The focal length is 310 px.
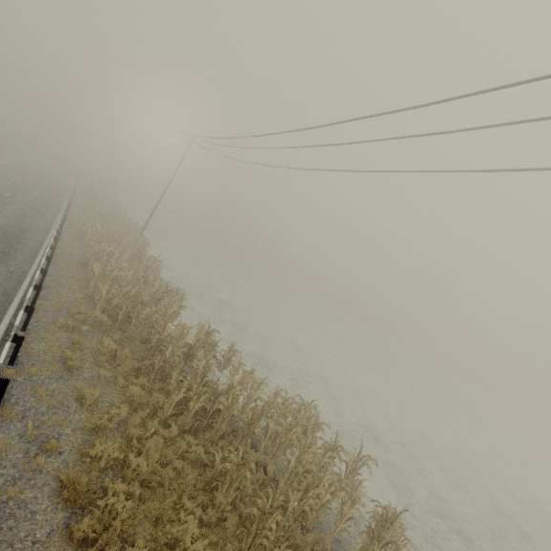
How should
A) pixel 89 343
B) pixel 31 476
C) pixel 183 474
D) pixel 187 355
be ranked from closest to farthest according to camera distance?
pixel 31 476 < pixel 183 474 < pixel 89 343 < pixel 187 355

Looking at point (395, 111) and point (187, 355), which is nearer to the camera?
point (395, 111)

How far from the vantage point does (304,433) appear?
11.9m

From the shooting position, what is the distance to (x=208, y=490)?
25.6 ft

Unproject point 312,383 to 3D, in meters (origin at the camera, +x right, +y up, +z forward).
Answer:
(2.40, -6.94, 19.45)

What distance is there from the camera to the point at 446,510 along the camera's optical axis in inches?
506

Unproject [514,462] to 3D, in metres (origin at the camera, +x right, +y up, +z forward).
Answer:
(19.19, -15.07, 24.13)

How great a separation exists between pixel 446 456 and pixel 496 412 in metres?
31.0

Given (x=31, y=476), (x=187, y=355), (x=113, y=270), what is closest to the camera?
(x=31, y=476)

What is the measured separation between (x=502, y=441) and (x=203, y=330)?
31406mm

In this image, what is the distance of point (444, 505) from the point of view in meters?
13.1

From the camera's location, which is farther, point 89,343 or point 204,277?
point 204,277

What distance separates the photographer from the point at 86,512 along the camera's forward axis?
20.7 feet

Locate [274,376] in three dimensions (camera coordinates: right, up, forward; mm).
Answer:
(-39, -5872, 17766)

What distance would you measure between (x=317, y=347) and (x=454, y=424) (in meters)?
13.5

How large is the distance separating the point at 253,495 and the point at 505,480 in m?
19.8

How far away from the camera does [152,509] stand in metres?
6.74

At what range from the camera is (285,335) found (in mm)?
27061

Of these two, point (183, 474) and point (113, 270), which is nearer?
point (183, 474)
